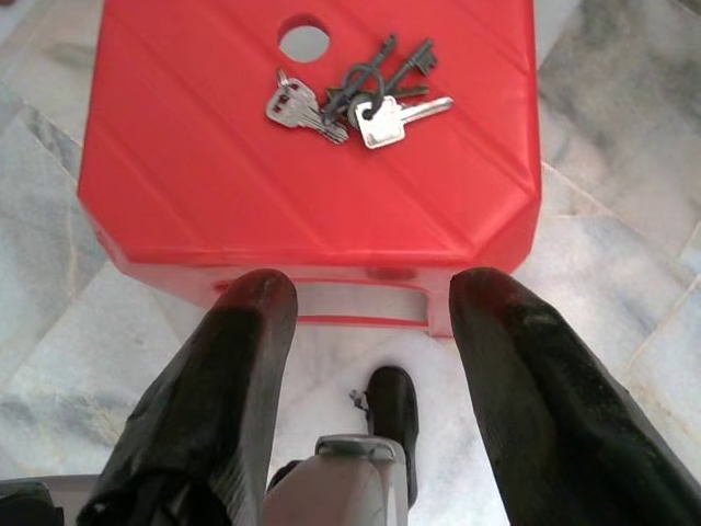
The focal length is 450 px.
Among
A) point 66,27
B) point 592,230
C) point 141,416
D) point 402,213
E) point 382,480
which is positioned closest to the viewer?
point 141,416

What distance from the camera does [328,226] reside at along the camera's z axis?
0.785 ft

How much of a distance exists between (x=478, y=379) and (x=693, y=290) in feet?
2.28

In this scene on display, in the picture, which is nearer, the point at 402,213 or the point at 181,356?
the point at 181,356

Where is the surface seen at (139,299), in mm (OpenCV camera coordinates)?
(-317, 62, 676)

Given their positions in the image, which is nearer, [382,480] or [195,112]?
[195,112]

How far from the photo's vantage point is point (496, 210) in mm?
230

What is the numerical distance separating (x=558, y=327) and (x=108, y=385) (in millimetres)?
731

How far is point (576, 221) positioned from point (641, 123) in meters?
0.18

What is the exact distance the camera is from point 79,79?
770 millimetres

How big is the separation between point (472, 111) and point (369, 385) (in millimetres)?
460

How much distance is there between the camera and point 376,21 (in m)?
0.25

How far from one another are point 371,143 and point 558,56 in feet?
1.98

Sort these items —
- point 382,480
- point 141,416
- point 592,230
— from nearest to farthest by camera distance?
1. point 141,416
2. point 382,480
3. point 592,230

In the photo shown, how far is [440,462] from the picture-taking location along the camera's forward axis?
59.8cm

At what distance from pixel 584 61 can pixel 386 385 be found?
0.58 metres

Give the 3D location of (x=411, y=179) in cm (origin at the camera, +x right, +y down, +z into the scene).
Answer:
(3.4, -4.3, 23.7)

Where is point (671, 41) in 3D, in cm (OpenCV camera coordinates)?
(49.6, -33.3, 67.2)

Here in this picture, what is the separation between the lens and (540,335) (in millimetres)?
67

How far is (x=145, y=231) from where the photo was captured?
0.25m

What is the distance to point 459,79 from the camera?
0.24m

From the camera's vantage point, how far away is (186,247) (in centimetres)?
24.6
